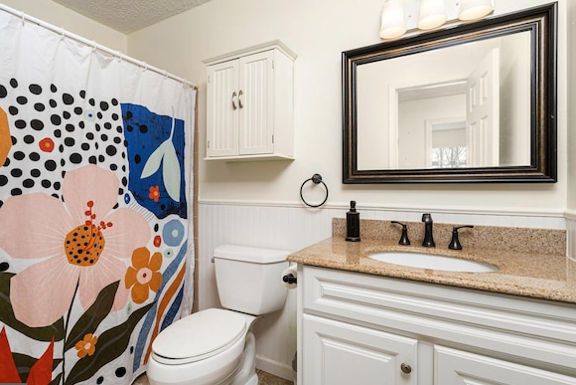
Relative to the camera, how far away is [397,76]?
4.78 feet

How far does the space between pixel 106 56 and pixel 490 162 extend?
1.94 metres

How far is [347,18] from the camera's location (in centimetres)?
158

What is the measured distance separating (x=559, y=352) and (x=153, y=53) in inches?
110

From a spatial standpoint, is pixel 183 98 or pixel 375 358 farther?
pixel 183 98

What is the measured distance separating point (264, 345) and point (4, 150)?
64.7 inches

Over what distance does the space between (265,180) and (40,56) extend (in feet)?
4.03

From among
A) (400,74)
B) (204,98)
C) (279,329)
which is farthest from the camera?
(204,98)

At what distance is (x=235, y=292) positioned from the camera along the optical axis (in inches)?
63.7

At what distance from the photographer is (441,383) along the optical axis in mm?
913

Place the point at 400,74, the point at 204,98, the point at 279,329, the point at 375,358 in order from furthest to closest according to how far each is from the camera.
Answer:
the point at 204,98 → the point at 279,329 → the point at 400,74 → the point at 375,358

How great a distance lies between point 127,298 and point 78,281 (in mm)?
296

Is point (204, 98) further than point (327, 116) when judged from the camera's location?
Yes

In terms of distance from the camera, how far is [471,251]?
1255mm

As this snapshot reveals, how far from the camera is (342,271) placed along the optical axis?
3.42 feet

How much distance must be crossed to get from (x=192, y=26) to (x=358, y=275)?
2.08m

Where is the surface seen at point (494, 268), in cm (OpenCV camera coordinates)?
(73, 27, 108)

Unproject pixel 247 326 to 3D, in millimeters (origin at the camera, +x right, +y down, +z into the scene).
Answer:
(-202, 667, 1451)

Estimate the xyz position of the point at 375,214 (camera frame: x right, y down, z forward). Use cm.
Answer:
(44, 11, 151)

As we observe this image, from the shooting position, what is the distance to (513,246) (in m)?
1.26

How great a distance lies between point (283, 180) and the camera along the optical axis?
5.77ft

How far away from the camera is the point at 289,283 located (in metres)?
1.23
